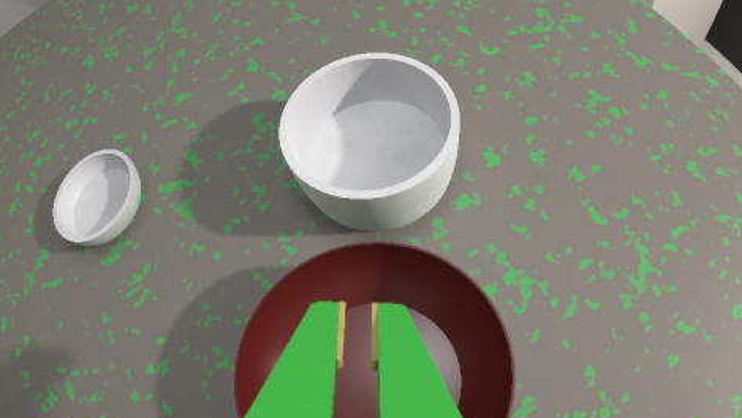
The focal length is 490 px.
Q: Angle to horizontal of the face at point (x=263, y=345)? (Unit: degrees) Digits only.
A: 56
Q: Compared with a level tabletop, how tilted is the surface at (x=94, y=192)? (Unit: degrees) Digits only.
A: 1
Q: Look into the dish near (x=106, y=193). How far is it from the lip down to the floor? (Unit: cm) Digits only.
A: 1.3
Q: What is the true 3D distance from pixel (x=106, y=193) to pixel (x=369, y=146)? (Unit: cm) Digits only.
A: 16.4
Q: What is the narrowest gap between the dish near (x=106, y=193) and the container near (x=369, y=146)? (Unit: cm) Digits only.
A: 9.5
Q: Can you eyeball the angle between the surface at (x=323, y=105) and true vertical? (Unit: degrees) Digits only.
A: 4
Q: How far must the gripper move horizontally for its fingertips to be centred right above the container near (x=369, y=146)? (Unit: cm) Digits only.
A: 10.5
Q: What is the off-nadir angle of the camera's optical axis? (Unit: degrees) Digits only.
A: 28
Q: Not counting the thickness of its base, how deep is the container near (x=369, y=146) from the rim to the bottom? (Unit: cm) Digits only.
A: 3.2
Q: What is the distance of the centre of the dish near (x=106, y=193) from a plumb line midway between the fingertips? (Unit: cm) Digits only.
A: 19.5
